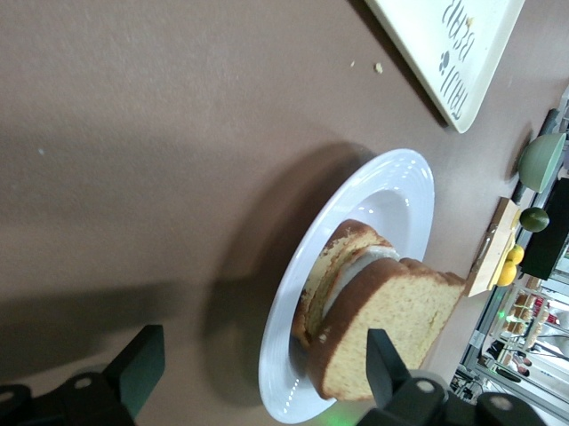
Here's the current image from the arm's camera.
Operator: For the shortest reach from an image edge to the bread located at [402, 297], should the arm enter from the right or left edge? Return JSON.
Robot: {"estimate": "right"}
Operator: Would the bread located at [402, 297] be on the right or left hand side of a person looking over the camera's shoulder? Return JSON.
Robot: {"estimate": "right"}
